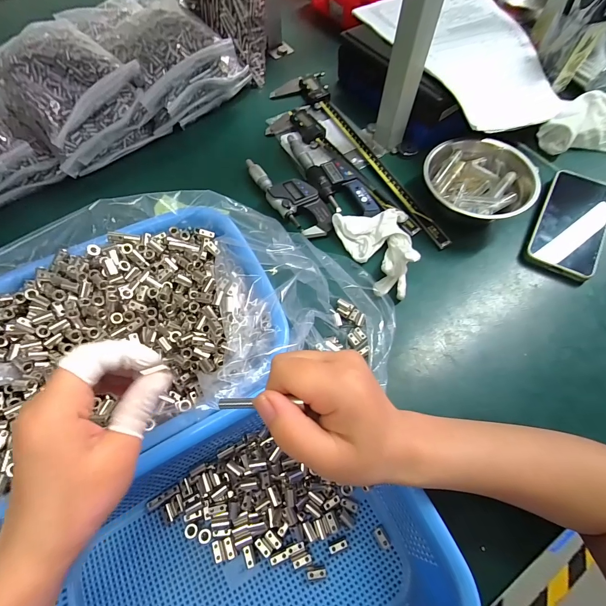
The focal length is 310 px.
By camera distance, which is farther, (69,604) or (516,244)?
(516,244)

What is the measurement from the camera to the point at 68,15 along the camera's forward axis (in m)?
0.554

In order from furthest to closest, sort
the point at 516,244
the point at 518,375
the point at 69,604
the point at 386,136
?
the point at 386,136, the point at 516,244, the point at 518,375, the point at 69,604

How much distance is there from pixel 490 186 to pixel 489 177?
0.016 metres

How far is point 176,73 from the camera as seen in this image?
0.437 meters

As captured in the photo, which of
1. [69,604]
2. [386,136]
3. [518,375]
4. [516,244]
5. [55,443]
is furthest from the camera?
[386,136]

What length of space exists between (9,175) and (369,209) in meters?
0.470

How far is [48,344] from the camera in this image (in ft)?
0.877

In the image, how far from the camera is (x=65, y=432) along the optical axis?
0.515ft

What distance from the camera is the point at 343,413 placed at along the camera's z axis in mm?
158

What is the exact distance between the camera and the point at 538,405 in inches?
12.16

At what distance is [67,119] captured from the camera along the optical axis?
401 millimetres

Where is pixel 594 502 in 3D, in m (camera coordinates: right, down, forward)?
(0.194, 0.134, 0.203)

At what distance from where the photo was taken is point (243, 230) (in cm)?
31.9

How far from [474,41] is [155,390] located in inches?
24.41

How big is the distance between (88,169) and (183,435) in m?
0.437

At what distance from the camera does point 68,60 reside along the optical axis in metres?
0.412

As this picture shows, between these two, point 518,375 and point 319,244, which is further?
point 319,244

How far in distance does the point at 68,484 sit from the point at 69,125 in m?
0.434

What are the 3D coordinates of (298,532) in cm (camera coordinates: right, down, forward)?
(-0.3, 18.5, 24.6)

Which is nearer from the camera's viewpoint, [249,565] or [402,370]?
[249,565]

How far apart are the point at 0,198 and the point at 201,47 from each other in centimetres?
33.6

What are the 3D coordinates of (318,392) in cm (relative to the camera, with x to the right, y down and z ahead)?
(0.8, 4.6, 15.9)
